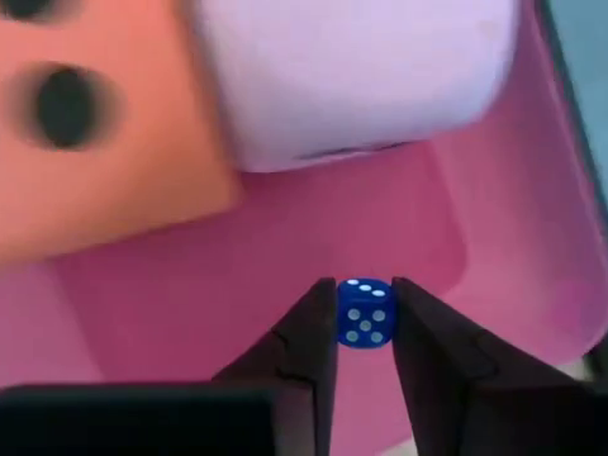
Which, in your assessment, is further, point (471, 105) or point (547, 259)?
point (547, 259)

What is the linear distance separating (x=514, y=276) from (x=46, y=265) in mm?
197

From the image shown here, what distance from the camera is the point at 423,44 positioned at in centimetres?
9.5

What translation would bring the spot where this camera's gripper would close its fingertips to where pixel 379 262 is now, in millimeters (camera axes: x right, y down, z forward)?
(15, -3, 67)

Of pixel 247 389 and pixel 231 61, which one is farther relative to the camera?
pixel 231 61

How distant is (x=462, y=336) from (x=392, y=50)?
0.065 m

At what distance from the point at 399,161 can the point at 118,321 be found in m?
0.131

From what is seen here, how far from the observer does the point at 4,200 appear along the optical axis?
0.089m

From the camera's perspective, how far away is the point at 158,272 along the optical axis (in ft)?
0.540

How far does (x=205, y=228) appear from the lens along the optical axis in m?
0.166

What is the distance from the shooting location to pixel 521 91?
0.181 metres

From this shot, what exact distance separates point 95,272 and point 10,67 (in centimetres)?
9.3

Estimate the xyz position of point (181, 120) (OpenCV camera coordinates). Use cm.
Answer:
(-2.8, -2.5, 9.6)

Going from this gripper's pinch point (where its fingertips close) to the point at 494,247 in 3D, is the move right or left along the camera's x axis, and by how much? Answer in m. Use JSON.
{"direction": "right", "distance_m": 0.070}

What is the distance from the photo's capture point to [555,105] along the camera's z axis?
0.184 meters

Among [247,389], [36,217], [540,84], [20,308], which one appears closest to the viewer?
[247,389]

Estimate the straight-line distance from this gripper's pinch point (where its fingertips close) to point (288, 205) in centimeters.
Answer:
7.1

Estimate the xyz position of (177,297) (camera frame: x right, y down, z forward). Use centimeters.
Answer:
(-5.0, 2.7, 16.6)

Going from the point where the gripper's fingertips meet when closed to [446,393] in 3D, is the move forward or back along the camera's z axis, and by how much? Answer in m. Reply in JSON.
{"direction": "back", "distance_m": 0.042}

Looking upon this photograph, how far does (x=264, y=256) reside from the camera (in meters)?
0.169

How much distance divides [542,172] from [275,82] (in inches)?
5.85

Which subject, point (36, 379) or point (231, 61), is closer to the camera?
point (231, 61)

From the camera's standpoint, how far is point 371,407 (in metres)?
0.178

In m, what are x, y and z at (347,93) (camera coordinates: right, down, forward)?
(0.010, -0.032, 0.095)

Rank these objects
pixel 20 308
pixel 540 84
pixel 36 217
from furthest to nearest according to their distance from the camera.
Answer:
pixel 540 84 → pixel 20 308 → pixel 36 217

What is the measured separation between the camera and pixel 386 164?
0.573 feet
